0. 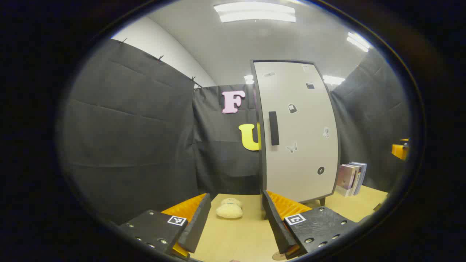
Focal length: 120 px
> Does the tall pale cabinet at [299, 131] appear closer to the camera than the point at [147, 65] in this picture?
Yes
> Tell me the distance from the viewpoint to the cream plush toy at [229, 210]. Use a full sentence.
The camera sees the cream plush toy at [229, 210] at a depth of 570 millimetres.
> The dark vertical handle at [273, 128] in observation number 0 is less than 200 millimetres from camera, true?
No
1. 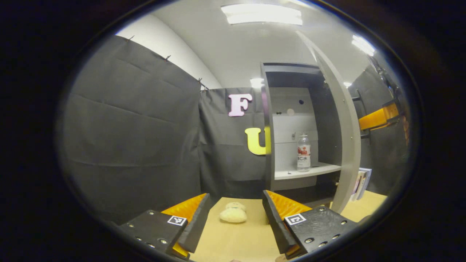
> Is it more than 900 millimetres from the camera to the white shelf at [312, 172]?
No
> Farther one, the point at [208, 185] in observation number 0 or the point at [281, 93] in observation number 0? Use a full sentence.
Between the point at [208, 185] in observation number 0 and the point at [281, 93] in observation number 0, the object deeper in the scene is the point at [208, 185] in observation number 0.
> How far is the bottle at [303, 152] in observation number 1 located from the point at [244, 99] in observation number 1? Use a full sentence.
The segment joining the bottle at [303, 152] in observation number 1 and the point at [244, 99] in observation number 1 has a length of 994 millimetres.
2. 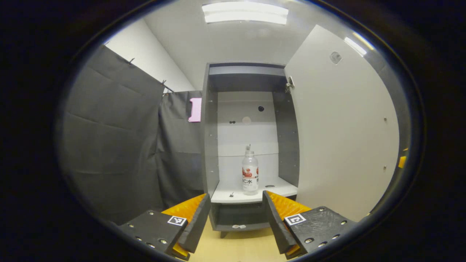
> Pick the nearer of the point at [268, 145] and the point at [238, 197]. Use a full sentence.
Weighing the point at [268, 145] against the point at [238, 197] for camera distance, the nearer is the point at [238, 197].
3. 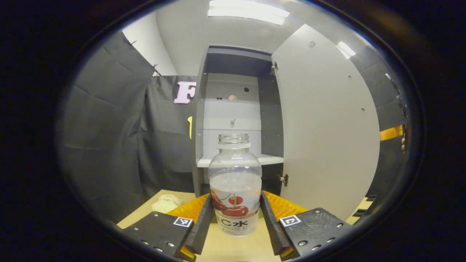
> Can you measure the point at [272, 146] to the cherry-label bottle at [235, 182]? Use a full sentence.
The actual distance between the point at [272, 146] and the cherry-label bottle at [235, 182] is close to 523 millimetres.
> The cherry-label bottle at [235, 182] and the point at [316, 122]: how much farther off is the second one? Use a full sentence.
Along the optical axis, the point at [316, 122] is offset behind the cherry-label bottle at [235, 182] by 191 millimetres.
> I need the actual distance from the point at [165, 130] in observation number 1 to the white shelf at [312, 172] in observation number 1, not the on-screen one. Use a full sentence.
As the crow flies, the point at [165, 130] in observation number 1 to the white shelf at [312, 172] in observation number 1 is 1039 millimetres.
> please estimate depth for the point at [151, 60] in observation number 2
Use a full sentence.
Relative to the camera, the point at [151, 60] in observation number 2 sits at a depth of 1190 millimetres.
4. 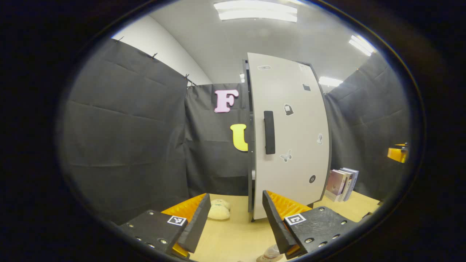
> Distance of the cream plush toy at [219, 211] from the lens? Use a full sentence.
The range from the camera to the cream plush toy at [219, 211] is 517 millimetres.
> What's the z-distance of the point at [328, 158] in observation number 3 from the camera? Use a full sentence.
Measured from the camera, the point at [328, 158] in observation number 3 is 238 millimetres away.
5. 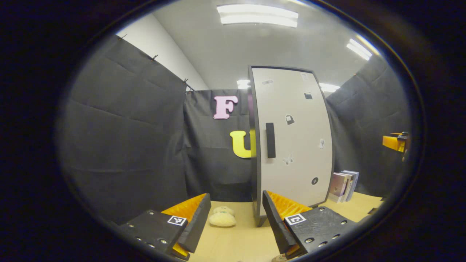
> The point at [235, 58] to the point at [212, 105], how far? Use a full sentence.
The real-world distance between the point at [235, 58] and the point at [212, 105] is approximately 1994 millimetres.
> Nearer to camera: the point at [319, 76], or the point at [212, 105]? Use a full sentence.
Between the point at [319, 76] and the point at [212, 105], the one closer to the camera is the point at [212, 105].
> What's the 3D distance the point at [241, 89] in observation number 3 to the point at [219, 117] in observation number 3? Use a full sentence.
Going straight from the point at [241, 89] in observation number 3 to the point at [219, 117] in observation number 3 covers 279 millimetres.
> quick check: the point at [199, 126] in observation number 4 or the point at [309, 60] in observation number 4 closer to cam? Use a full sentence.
Between the point at [199, 126] in observation number 4 and the point at [309, 60] in observation number 4, the lens is nearest to the point at [199, 126] in observation number 4.
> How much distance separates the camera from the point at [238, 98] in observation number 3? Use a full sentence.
The distance from the camera to the point at [238, 98] in observation number 3 is 757 millimetres.
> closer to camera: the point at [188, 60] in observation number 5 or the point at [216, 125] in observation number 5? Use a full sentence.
Between the point at [188, 60] in observation number 5 and the point at [216, 125] in observation number 5, the one closer to the camera is the point at [216, 125] in observation number 5.
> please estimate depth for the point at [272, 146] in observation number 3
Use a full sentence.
The distance between the lens and the point at [272, 146] in observation number 3 is 582 millimetres.
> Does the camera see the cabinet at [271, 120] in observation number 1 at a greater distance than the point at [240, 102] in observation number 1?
No
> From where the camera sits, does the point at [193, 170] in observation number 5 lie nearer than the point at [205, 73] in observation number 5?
Yes
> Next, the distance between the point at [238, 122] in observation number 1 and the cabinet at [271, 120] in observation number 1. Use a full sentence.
Measured point to point, the point at [238, 122] in observation number 1 and the cabinet at [271, 120] in observation number 1 are 733 millimetres apart.
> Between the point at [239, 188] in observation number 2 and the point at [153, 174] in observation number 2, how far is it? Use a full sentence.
A straight line from the point at [153, 174] in observation number 2 to the point at [239, 188] in observation number 2 would be 863 millimetres long.
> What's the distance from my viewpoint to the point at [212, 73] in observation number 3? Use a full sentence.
The point at [212, 73] in observation number 3 appears at a camera distance of 754 millimetres.
